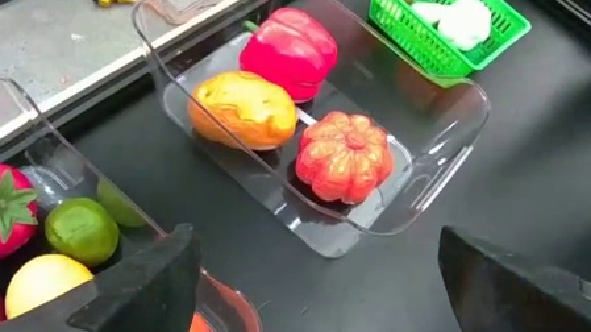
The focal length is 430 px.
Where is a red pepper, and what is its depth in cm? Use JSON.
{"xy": [290, 52], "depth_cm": 36.7}
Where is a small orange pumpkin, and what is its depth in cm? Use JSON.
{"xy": [345, 157], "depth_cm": 34.0}
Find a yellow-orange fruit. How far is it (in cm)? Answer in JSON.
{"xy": [242, 111], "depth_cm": 34.5}
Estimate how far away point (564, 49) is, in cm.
54.7
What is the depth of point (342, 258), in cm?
36.8
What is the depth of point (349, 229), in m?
0.38
